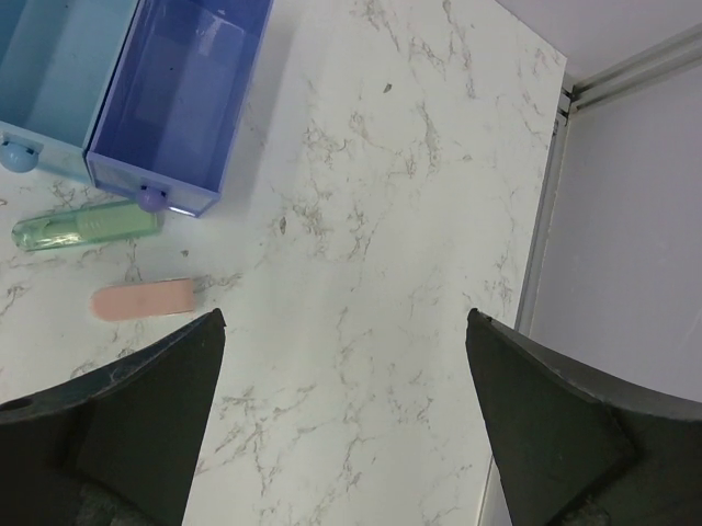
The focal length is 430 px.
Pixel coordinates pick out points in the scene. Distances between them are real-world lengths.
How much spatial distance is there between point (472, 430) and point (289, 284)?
0.241 m

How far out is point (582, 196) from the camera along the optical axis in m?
0.534

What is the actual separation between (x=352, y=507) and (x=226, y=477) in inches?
4.57

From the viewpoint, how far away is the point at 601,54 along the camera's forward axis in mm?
520

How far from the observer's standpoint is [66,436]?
6.6 cm

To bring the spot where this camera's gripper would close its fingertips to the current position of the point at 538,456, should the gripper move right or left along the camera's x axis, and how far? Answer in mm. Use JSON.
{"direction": "right", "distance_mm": 44}

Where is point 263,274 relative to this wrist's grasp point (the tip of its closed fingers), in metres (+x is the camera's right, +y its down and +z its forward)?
(-0.067, -0.012, 0.199)

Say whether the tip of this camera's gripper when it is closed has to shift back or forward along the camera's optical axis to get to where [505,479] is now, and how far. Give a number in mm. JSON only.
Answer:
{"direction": "back", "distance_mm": 35}

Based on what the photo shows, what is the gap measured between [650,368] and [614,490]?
419 millimetres

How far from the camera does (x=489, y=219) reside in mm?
460

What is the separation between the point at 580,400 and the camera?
0.077 metres

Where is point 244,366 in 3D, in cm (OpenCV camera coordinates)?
(-8.2, 8.1, 33.6)

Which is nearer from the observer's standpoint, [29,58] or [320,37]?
[29,58]

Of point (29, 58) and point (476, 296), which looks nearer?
point (29, 58)

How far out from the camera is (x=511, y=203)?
18.75 inches

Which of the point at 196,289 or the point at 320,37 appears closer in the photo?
the point at 196,289

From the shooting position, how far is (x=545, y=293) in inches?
21.10

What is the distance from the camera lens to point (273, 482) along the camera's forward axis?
0.339 meters

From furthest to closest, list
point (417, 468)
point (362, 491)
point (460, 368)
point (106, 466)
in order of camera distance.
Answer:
point (460, 368) → point (417, 468) → point (362, 491) → point (106, 466)

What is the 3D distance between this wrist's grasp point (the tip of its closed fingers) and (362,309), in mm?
237

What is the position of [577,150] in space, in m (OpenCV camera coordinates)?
(0.302, -0.150, 0.562)

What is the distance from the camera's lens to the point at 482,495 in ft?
1.413

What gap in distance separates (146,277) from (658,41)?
590mm

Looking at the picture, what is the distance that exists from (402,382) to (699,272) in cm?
29.4

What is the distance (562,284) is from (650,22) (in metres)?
0.302

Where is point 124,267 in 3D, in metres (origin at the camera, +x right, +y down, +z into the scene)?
(-0.160, 0.003, 0.304)

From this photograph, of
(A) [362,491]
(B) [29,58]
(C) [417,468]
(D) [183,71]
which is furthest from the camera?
(C) [417,468]
